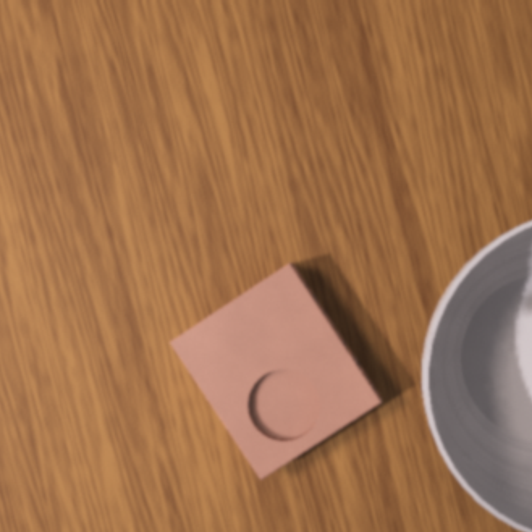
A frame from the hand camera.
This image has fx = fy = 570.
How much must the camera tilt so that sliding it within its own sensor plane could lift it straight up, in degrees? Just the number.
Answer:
83
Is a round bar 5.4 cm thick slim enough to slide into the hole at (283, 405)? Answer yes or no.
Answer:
no
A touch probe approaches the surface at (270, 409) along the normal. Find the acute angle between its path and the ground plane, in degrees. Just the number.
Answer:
90
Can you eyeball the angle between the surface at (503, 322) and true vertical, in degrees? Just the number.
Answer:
90
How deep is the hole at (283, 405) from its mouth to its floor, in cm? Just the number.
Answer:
0.4
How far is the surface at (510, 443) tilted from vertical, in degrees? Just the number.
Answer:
42
